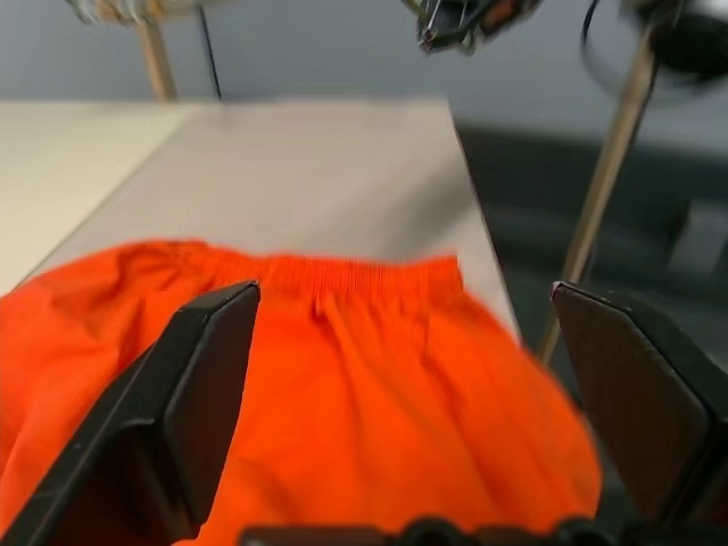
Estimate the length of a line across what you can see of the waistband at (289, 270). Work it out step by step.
True size ≈ 19.5 cm
Edge pixels: (191, 265), (461, 279)
Apparent size = sqrt((461 - 191)^2 + (279 - 265)^2) = 270 px
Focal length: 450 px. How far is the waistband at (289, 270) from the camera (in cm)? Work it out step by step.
Distance = focal length * true size / apparent size = 450 * 19.5 / 270 = 32.5 cm
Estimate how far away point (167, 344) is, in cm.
7.2
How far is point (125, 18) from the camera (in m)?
0.578
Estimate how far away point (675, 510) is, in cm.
6.5
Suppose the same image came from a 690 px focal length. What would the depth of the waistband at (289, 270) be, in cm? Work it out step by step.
Distance = focal length * true size / apparent size = 690 * 19.5 / 270 = 49.8 cm
